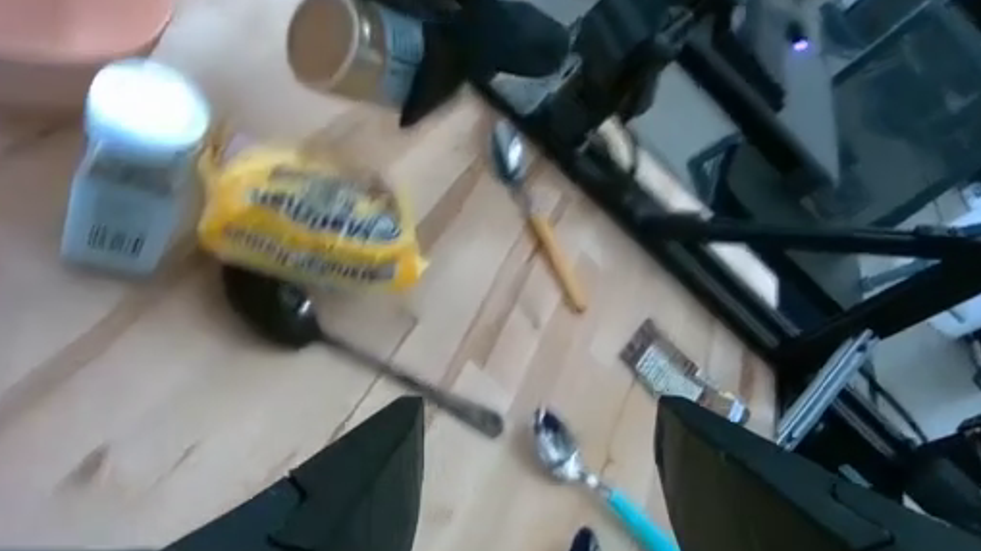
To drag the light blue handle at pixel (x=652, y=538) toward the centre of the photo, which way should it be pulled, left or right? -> Left
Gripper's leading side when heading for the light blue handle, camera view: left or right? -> Right
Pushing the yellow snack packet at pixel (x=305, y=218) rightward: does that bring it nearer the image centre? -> Yes
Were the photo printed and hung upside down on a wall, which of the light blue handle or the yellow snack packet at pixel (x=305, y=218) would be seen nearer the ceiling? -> The light blue handle
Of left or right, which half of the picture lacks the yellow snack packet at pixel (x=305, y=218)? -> Right
